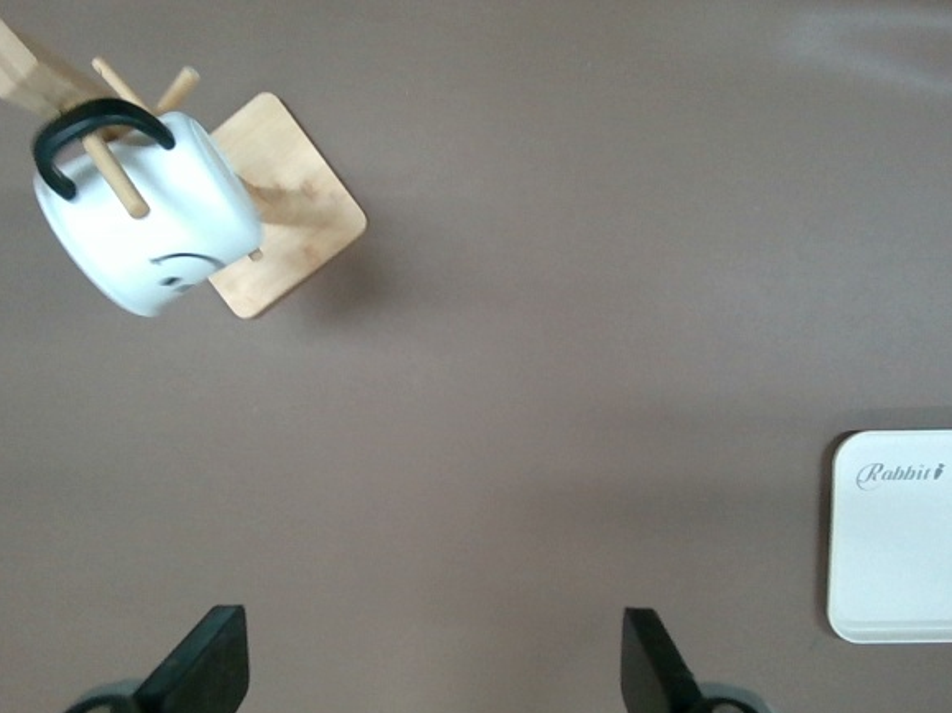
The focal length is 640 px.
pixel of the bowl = not in view
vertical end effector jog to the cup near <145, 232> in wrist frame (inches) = up by 5.3
